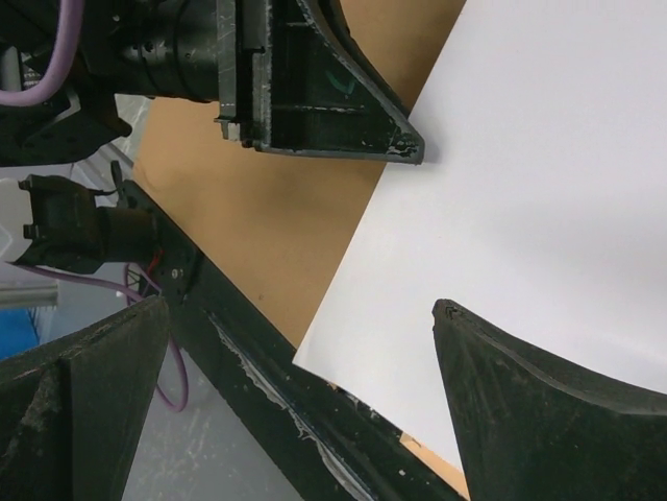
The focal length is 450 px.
Q1. Checking: how far is the spot at pixel (114, 125) from my camera right now? Roughly is fine.
A1. 11 inches from the camera.

Q2. Which object lies further away from the lens, the spot at pixel (528, 431) or the spot at pixel (427, 217)?
A2. That's the spot at pixel (427, 217).

Q3. closer one? the spot at pixel (247, 394) / the spot at pixel (347, 442)
A3. It's the spot at pixel (347, 442).

